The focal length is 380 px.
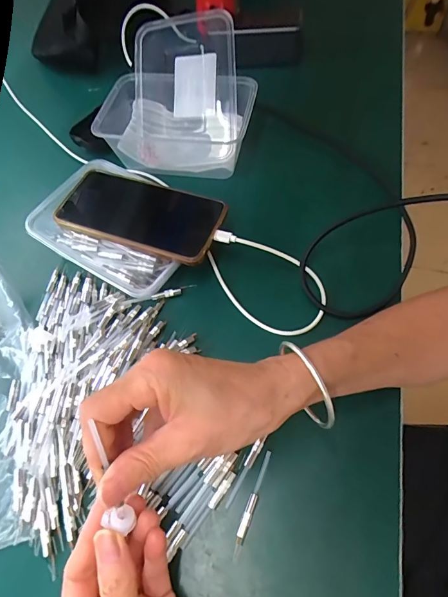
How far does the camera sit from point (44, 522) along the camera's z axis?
0.27 metres

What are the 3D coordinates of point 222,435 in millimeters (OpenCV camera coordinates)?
(-1, 75, 208)

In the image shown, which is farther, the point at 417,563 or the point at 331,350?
the point at 417,563

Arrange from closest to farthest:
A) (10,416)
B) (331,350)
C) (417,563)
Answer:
(331,350)
(10,416)
(417,563)

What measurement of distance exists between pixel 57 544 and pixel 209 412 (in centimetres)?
17.0

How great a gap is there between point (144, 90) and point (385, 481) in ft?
1.66

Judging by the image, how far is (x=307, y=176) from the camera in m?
0.45

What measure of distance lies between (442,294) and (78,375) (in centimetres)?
30.7

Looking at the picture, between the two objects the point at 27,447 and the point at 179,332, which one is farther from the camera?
the point at 179,332

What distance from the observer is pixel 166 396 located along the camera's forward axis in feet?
0.68

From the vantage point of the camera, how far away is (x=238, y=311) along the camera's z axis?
35.5 centimetres

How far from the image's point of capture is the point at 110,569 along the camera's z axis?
20.7cm

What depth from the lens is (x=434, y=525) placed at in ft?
1.24

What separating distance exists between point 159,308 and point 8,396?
14.8 centimetres

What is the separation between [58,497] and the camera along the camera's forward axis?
0.28 meters

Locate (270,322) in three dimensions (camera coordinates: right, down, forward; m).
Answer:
(0.043, 0.022, 0.344)

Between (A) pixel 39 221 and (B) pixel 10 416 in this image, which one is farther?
(A) pixel 39 221

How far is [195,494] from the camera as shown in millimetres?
277

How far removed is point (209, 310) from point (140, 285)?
0.07 m

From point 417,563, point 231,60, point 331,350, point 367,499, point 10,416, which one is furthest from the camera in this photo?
point 231,60

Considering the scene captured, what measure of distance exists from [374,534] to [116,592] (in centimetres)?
17.6

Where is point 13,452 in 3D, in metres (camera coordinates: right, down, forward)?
(-0.167, 0.122, 0.300)

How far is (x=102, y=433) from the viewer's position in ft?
0.67
